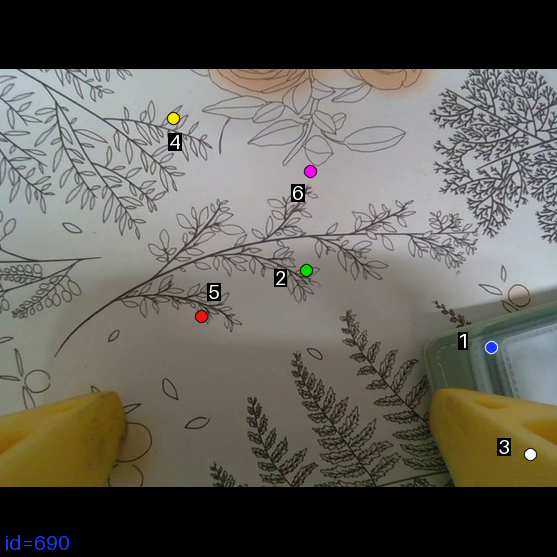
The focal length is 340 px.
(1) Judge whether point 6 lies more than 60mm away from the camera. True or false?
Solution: True.
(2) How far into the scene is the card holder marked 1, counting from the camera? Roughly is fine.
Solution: ~93mm.
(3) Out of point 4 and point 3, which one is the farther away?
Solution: Point 4.
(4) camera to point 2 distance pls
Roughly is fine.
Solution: ~102mm.
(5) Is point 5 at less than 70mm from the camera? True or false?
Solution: False.
